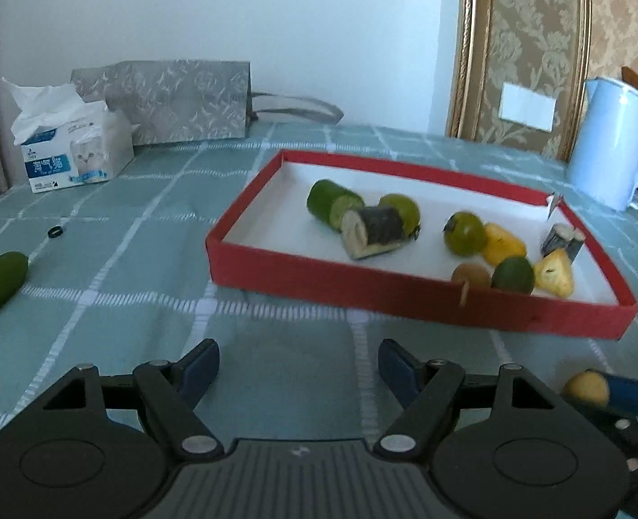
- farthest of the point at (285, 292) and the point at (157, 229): point at (157, 229)
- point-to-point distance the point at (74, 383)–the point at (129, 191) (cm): 30
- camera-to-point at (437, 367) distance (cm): 10
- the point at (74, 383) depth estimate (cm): 7
